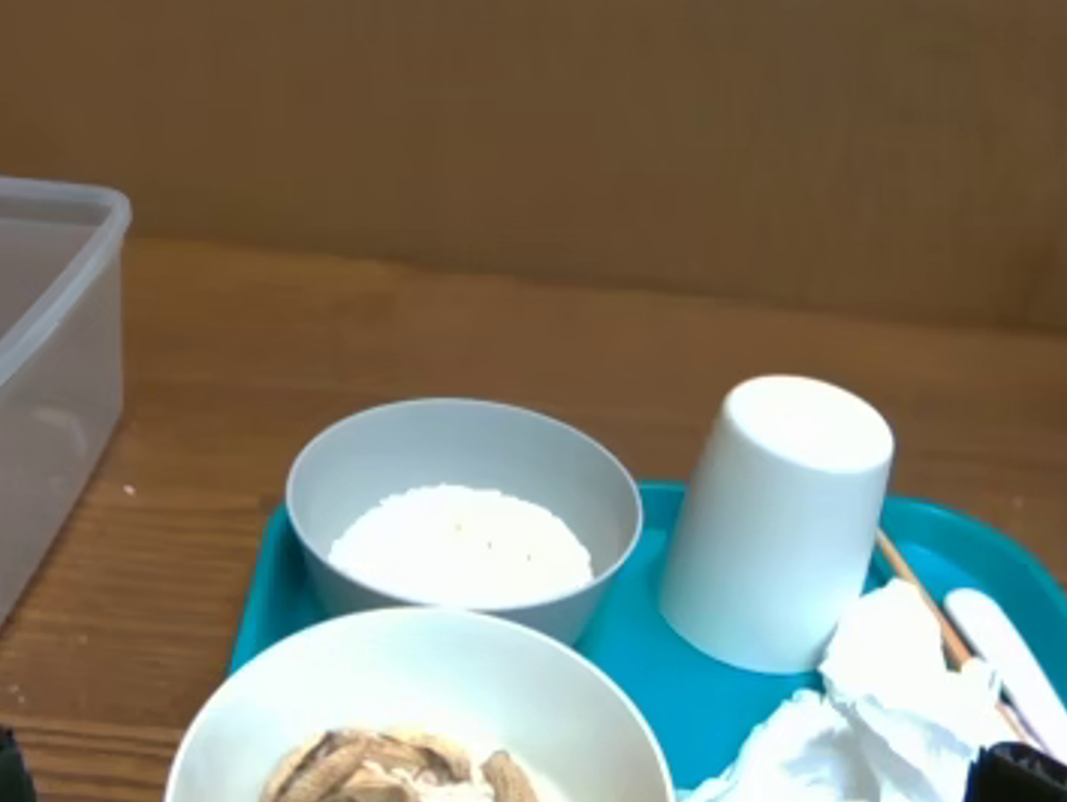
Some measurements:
Between the thin wooden stick located at 896,562 and the small white bowl located at 459,673, the one closer to the camera is the small white bowl.
In this image, the depth of the matte cylindrical cup located at 776,532 is roughly twelve inches.
